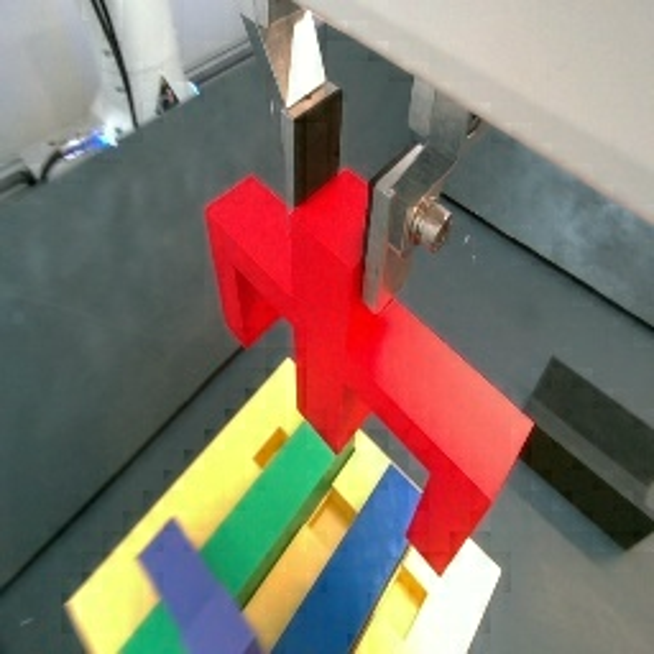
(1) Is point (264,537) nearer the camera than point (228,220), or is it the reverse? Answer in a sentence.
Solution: Point (228,220) sits closer.
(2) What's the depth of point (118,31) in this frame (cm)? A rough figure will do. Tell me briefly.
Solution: Around 48 cm.
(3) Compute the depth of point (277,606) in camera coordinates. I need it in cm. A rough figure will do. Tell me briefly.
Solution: Roughly 29 cm.
